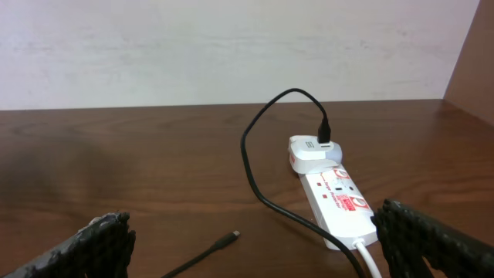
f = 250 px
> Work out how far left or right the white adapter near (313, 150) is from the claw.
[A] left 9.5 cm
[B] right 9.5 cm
B
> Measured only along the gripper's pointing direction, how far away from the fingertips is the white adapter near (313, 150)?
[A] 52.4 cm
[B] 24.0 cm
B
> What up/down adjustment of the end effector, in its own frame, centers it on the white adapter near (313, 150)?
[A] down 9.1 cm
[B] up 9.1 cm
A
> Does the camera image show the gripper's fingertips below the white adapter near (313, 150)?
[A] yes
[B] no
A
